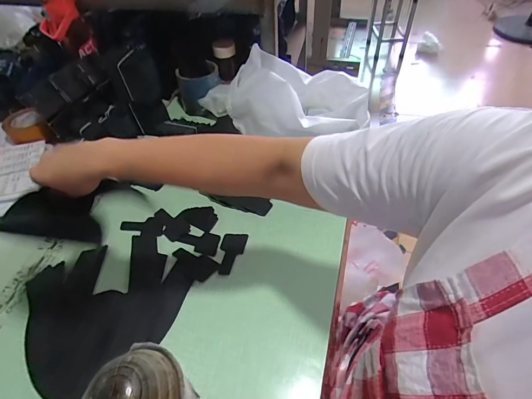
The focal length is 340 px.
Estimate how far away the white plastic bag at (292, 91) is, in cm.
80.9
